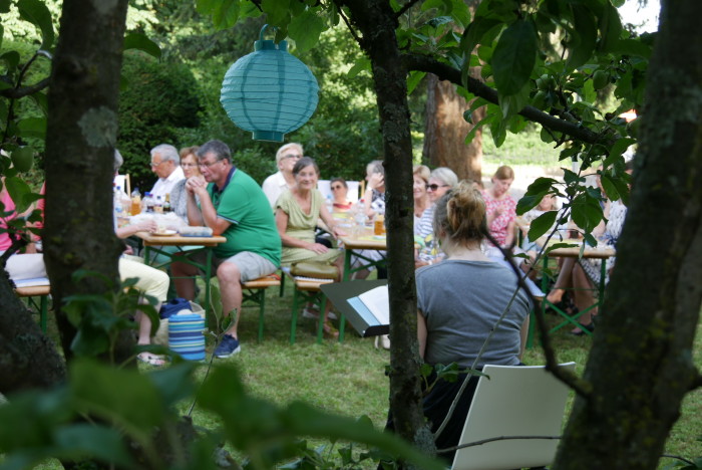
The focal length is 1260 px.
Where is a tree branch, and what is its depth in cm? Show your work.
Position in the image: (492, 98)
Endpoints: (402, 54), (611, 145)
Apparent span = sqrt((611 - 402)^2 + (145 - 54)^2) = 228 px
Actual span: about 71.8 cm
Distance = focal length * actual span / apparent span = 1260 * 71.8 / 228 = 396.8 cm
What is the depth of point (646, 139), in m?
3.368
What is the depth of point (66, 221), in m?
3.458
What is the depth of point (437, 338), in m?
5.575
